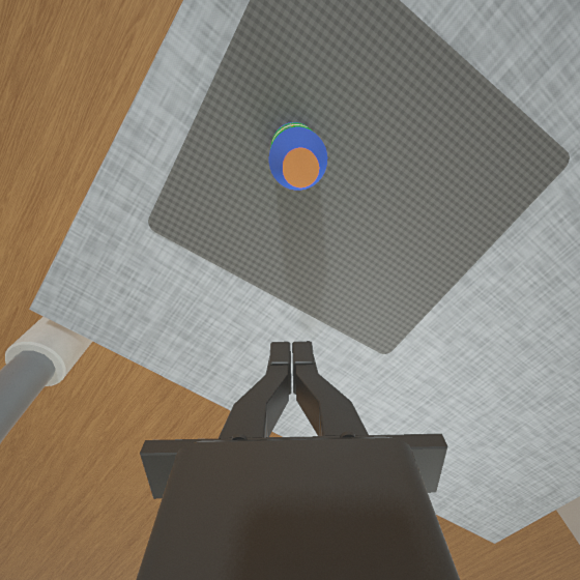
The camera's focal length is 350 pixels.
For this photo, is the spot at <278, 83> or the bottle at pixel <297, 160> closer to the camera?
the bottle at pixel <297, 160>
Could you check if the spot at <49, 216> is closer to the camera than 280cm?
yes
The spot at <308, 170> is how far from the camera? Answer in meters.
approx. 0.290m
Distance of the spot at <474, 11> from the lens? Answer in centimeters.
approx. 37.8cm
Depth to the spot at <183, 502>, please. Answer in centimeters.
approx. 8.8cm
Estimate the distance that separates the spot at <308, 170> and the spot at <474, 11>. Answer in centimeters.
approx. 28.3cm
